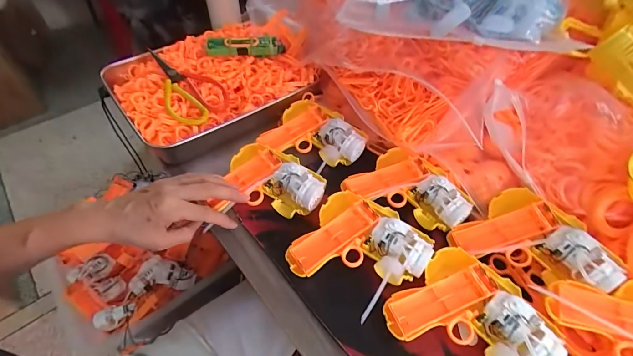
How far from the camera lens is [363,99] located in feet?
1.54

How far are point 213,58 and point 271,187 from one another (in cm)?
24.9

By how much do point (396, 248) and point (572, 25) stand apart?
1.148ft

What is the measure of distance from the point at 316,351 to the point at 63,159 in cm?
155.9

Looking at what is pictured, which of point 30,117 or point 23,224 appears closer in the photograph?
point 23,224

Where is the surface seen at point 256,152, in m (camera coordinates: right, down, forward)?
(-0.083, -0.035, 0.446)

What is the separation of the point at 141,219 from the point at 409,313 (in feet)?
0.97

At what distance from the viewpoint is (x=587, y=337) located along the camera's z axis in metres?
0.32

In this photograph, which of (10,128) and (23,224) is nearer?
(23,224)

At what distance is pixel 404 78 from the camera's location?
1.473ft

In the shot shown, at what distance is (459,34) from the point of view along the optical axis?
1.316 ft

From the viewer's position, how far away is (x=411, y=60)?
45.2 centimetres

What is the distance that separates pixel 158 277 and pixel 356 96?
469 mm

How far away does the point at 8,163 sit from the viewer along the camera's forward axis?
135.9 cm

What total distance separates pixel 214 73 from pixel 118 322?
454 millimetres

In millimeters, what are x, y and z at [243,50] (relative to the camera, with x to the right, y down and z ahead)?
(-118, -206, 523)

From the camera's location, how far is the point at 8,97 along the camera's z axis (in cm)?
137.7

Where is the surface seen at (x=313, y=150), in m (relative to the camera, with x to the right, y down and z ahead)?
(-0.004, -0.041, 0.487)

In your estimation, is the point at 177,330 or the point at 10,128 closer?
the point at 177,330

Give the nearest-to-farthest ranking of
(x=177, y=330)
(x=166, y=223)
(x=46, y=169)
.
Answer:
(x=166, y=223) → (x=177, y=330) → (x=46, y=169)

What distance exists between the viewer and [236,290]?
0.50 meters

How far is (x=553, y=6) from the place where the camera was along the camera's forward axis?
1.334 feet

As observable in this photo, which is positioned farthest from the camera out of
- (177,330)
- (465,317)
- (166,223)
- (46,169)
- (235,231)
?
(46,169)
